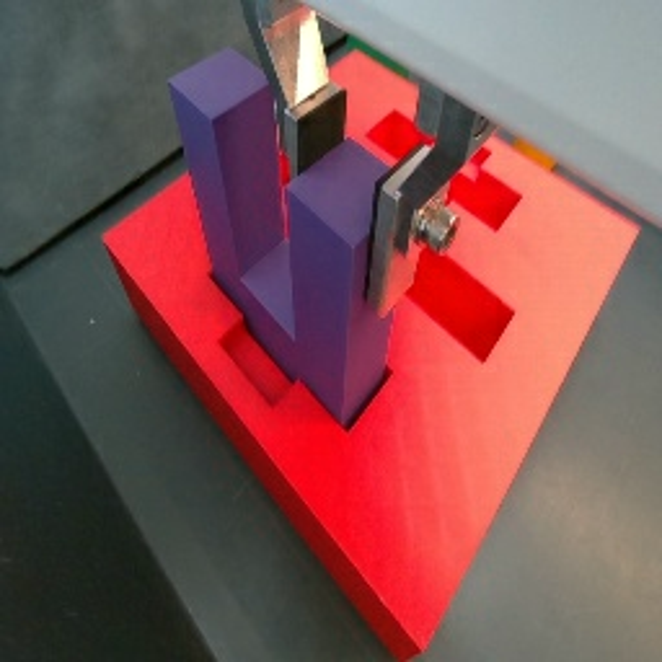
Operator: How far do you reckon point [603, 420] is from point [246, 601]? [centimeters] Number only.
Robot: 22.3
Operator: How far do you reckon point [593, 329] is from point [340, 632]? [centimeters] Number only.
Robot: 22.5
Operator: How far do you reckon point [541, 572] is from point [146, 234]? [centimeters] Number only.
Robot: 25.8
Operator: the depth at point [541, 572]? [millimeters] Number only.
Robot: 207
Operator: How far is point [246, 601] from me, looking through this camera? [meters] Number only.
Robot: 0.199
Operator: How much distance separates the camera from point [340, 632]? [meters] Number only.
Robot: 0.194
